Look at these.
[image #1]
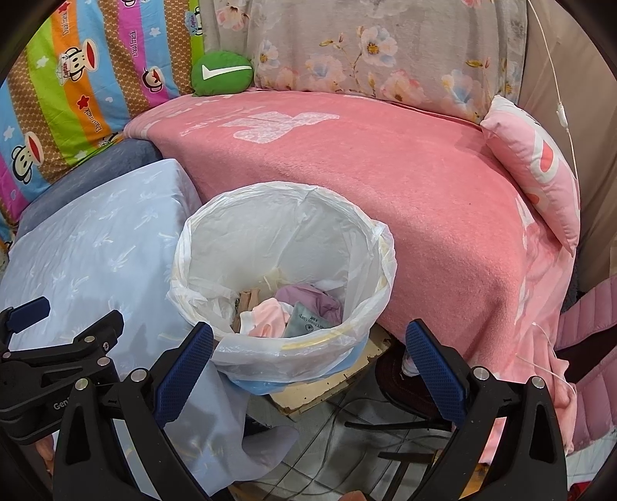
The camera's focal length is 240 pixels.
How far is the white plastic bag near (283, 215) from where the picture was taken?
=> 14.1 inches
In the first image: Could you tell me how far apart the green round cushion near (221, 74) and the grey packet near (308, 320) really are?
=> 49.7 inches
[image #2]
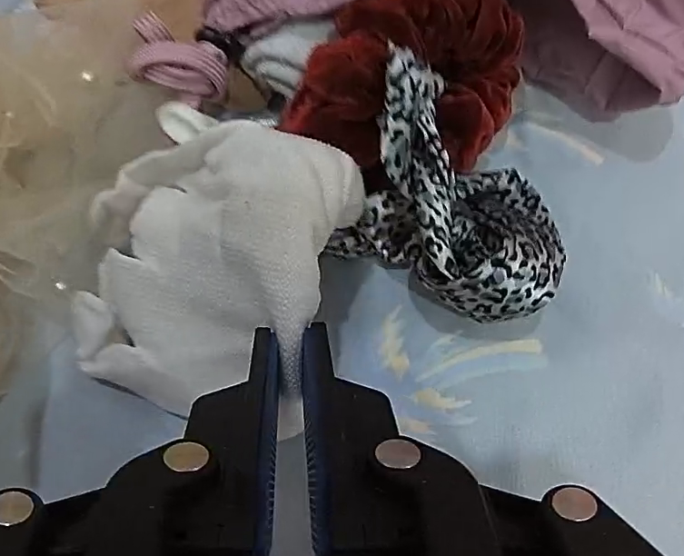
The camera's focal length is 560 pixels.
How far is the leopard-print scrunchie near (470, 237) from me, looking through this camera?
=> 5.4 inches
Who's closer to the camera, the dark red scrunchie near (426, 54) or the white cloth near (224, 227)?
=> the white cloth
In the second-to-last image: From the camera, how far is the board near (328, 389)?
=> 15.2 inches
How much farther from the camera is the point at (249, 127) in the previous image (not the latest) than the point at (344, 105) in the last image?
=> 12.5 inches
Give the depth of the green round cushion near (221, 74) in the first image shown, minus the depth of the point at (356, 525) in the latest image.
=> 32.5 inches
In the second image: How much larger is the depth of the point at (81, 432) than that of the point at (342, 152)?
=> 0.9 inches
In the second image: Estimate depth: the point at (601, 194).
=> 6.9 inches
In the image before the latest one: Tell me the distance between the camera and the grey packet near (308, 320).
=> 14.8 inches
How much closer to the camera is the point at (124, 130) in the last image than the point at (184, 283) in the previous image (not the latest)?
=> 2.0 inches
